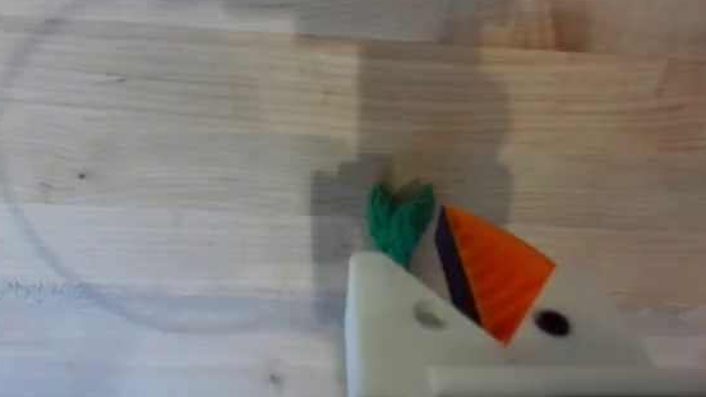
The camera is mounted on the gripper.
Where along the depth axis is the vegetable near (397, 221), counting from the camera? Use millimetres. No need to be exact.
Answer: 233
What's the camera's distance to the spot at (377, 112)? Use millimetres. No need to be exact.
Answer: 238
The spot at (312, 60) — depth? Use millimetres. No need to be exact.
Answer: 227
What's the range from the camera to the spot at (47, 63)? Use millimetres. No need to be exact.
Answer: 217
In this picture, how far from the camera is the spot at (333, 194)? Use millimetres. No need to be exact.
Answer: 250
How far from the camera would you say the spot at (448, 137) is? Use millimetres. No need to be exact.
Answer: 244
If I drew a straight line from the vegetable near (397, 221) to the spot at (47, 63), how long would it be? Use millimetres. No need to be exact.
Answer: 187
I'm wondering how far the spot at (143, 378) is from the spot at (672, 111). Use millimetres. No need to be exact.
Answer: 333
